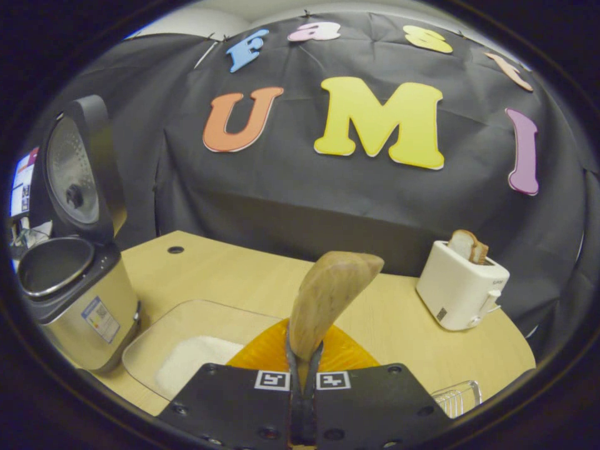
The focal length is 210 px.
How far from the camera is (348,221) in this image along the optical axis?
1.828ft

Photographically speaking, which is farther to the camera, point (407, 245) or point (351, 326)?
point (407, 245)

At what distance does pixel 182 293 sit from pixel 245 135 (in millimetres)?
592

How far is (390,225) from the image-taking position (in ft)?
1.69

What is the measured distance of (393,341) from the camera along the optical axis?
275 mm

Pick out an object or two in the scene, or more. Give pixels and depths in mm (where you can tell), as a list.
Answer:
- wire holder (455, 397)
- cooker (72, 294)
- clear tray (154, 340)
- white toaster (459, 290): 284 mm

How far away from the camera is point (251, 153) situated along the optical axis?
64.1 centimetres

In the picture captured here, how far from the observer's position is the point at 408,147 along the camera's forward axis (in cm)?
45.1

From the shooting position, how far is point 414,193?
47.1cm

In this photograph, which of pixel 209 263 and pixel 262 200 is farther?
pixel 262 200

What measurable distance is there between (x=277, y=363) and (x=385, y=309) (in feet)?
1.25

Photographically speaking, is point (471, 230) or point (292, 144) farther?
point (292, 144)

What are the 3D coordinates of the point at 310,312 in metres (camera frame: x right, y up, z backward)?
(0.005, -0.046, -0.089)

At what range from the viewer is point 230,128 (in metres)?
0.67

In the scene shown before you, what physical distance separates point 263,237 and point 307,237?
0.514 ft

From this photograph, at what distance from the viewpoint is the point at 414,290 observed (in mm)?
461

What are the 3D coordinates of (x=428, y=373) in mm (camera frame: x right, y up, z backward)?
(200, -250, -183)

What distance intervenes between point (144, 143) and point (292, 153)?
74.1cm
